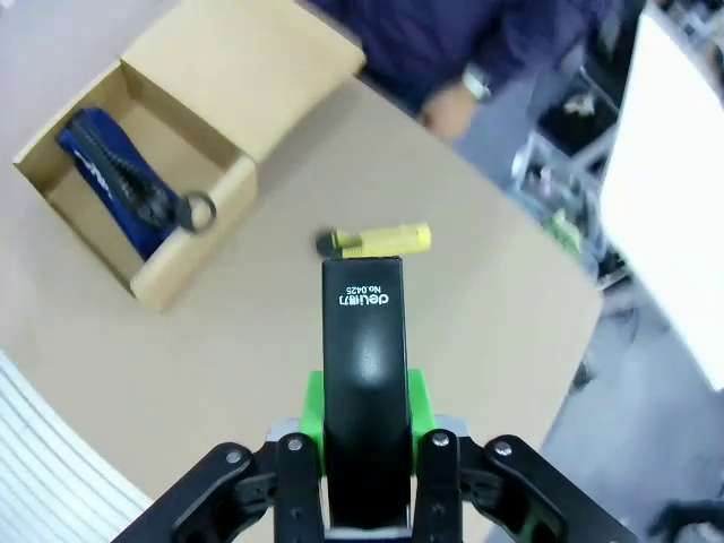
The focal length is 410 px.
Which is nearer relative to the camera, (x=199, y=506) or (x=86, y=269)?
(x=199, y=506)

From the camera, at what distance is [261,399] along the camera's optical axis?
0.431 m

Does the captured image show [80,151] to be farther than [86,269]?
No

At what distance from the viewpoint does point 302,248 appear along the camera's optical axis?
478 millimetres

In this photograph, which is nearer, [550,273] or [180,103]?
[180,103]

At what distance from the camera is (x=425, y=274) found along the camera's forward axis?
0.511 m

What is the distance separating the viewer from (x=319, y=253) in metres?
0.481

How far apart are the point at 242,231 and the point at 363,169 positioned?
0.176m

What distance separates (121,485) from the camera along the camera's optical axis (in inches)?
18.53

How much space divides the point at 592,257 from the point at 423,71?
124.0 cm

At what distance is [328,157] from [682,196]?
80.4cm

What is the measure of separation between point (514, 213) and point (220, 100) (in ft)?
1.392

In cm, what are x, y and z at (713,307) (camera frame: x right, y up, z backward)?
(78.4, -5.8, -67.5)

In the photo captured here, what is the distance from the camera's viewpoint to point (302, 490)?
0.282 ft

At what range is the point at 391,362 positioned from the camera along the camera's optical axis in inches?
4.67

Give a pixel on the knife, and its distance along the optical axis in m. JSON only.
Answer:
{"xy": [373, 240], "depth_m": 0.496}

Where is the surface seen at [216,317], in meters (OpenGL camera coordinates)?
(-0.164, -0.040, -0.437)

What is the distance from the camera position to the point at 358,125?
0.531 meters
